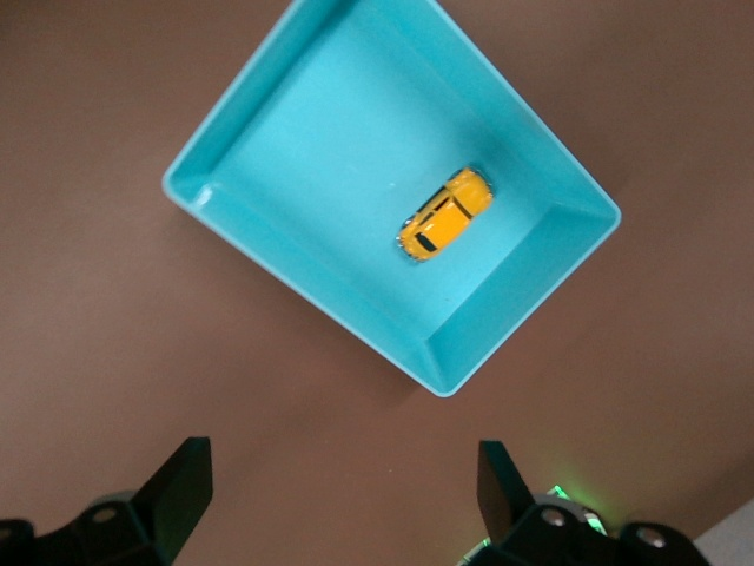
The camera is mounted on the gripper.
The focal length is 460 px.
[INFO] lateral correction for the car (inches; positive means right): 4
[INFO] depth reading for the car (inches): 18
